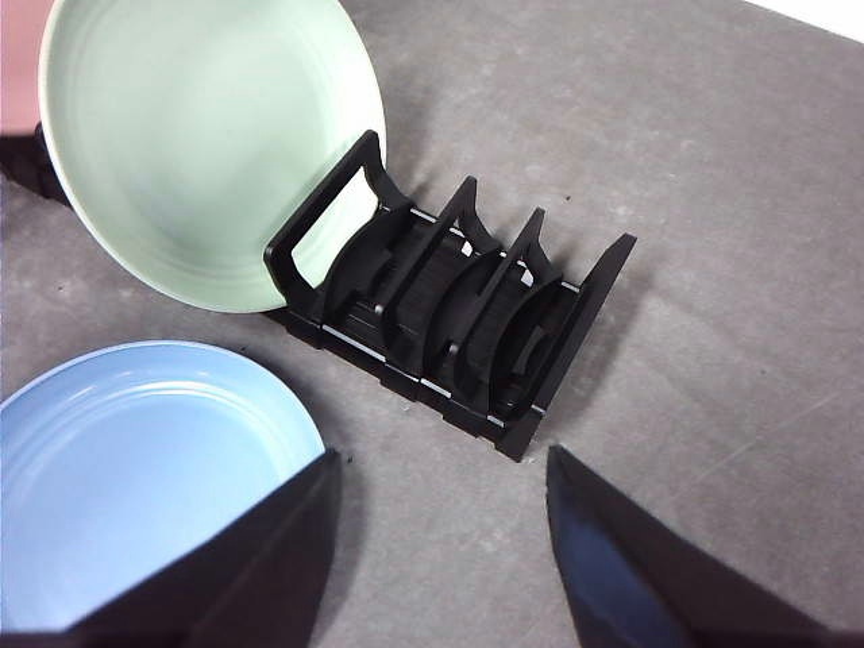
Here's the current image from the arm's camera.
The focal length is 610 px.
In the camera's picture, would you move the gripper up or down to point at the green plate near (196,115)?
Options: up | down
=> up
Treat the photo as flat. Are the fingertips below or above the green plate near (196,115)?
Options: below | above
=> below
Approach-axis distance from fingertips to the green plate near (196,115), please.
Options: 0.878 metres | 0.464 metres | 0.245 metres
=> 0.245 metres
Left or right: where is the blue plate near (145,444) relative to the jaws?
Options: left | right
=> left
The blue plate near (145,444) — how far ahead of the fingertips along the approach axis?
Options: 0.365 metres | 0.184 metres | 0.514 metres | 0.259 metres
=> 0.184 metres
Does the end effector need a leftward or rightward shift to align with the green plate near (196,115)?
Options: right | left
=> left
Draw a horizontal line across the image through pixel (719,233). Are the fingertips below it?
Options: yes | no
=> yes
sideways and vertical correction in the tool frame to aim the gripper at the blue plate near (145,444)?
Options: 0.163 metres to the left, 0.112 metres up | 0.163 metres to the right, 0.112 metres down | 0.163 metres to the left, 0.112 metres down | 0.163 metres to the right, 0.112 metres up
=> 0.163 metres to the left, 0.112 metres down
